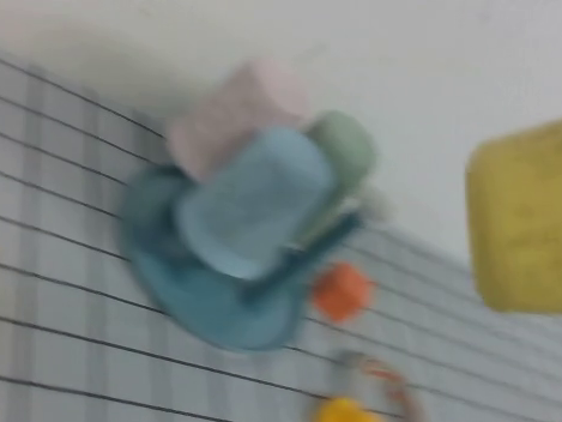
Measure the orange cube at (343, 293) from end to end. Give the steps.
Real size ≈ 4.3 cm
Opposite edges: (324, 274), (360, 310)
Apparent size = √((360 − 324)² + (310 − 274)²) = 51 px
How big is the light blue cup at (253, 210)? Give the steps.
Real size ≈ 10.1 cm
Opposite edges: (199, 257), (321, 152)
Apparent size = √((321 − 199)² + (257 − 152)²) = 161 px
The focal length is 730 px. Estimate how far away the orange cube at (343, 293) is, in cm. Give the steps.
Distance from the camera = focal length × real size ÷ apparent size = 730 × 4.3 ÷ 51 = 61.5 cm
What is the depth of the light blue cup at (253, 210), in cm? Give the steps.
Distance from the camera = focal length × real size ÷ apparent size = 730 × 10.1 ÷ 161 = 45.8 cm
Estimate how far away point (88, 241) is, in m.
0.507
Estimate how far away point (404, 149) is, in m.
0.720
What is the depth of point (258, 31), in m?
0.608
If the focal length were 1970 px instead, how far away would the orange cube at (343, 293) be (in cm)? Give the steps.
Distance from the camera = focal length × real size ÷ apparent size = 1970 × 4.3 ÷ 51 = 166.1 cm
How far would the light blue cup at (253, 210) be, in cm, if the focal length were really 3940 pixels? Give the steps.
Distance from the camera = focal length × real size ÷ apparent size = 3940 × 10.1 ÷ 161 = 247.2 cm
